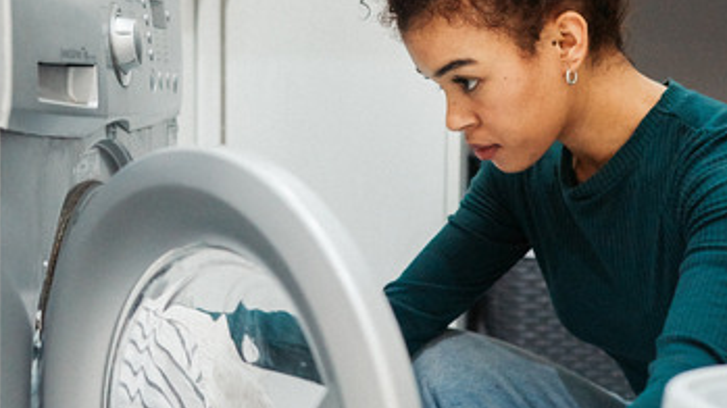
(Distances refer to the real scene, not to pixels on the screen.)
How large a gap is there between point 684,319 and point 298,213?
0.34m

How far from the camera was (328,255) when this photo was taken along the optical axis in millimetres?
816

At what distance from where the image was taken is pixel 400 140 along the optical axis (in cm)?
205

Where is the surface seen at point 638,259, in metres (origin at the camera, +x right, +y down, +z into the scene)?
(0.26, 0.05, 1.28)

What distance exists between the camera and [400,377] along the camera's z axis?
0.79 metres

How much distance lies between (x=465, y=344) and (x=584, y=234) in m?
0.18

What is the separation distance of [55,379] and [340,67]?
3.53 ft

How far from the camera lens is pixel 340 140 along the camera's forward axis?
6.76 feet

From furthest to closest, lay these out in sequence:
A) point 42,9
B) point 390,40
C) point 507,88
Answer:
point 390,40 > point 507,88 > point 42,9

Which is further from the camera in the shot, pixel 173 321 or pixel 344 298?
pixel 173 321

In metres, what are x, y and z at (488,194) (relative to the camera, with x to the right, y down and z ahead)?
(0.14, -0.01, 1.45)

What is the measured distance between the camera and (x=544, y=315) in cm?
222

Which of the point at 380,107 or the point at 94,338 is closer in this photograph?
the point at 94,338

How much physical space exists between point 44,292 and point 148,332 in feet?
0.31

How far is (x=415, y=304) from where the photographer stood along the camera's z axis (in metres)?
1.44

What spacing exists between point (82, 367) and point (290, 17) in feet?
3.56

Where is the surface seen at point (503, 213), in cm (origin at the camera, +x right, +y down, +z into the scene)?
(15, 1, 145)

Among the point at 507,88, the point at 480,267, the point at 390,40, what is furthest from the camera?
the point at 390,40

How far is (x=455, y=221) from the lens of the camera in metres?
1.46

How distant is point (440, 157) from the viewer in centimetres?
205

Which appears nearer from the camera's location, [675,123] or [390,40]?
[675,123]

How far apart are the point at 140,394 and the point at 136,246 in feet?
0.60

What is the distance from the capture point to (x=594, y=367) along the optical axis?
2.27m
